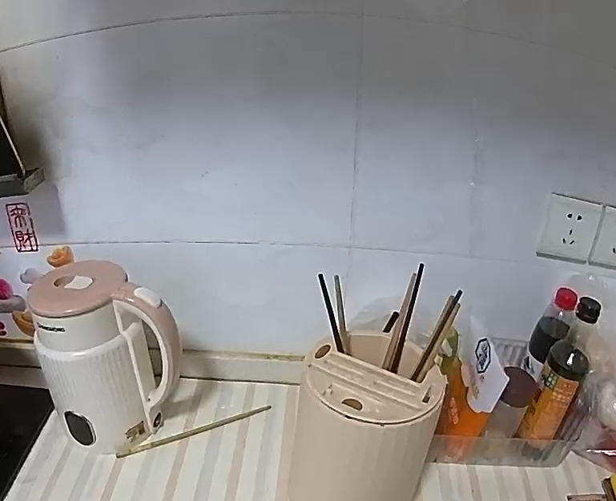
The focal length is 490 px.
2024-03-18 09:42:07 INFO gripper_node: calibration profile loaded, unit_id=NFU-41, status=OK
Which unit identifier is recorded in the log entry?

The recorded unit identifier is NFU-41.

What's the distance between the chopsticks at (404, 325) and the cream holder at (365, 438)?

About 14.3 cm.

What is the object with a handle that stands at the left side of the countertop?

An electric kettle or jug

Please report the distance between the lens and the spot at (264, 337).

About 72.2 cm.

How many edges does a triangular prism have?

Nine edges

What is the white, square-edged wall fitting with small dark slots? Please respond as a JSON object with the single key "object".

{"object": "electrical socket"}

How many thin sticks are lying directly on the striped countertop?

One

How do the cream holder at (365, 438) and the chopsticks at (404, 325) compare, which is closer to the camera?

The cream holder.

